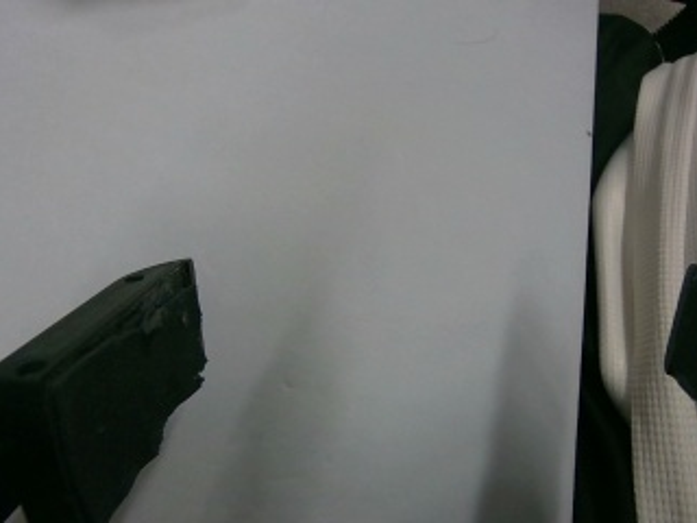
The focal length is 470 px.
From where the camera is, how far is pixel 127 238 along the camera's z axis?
0.440 ft

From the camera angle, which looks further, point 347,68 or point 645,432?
point 347,68

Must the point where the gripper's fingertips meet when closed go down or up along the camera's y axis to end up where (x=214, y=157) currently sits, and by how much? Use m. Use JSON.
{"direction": "up", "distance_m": 0.040}

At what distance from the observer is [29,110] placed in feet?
0.507

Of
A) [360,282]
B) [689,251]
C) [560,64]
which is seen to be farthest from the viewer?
[560,64]

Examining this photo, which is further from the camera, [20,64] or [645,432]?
[20,64]

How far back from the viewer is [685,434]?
13.8 centimetres

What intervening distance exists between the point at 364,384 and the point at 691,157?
0.550ft

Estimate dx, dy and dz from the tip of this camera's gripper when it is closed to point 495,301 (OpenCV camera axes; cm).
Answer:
(2.3, 0.4, 2.1)

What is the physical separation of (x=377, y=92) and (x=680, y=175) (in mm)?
125

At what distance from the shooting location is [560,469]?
0.366 ft

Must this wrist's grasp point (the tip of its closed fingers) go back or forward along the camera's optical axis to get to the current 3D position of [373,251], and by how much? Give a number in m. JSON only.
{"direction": "forward", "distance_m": 0.027}

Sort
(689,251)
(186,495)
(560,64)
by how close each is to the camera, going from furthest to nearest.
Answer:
1. (560,64)
2. (689,251)
3. (186,495)

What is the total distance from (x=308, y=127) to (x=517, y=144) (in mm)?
74

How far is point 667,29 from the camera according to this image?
0.305m

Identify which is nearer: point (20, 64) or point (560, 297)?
point (560, 297)

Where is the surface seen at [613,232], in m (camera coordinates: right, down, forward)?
(0.107, -0.012, 0.182)

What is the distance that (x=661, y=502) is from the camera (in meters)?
0.134

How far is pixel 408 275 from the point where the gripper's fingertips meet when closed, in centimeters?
2.4

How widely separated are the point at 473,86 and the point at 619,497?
15.1 cm

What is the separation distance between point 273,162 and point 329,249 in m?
0.037

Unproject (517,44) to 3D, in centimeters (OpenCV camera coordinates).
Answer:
(7.2, -9.3, 19.6)

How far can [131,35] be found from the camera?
0.580ft

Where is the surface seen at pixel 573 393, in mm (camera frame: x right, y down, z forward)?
(60, 35, 121)

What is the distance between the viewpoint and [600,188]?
0.192 meters

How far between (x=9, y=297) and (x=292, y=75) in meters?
0.112

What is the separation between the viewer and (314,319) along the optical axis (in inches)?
4.98
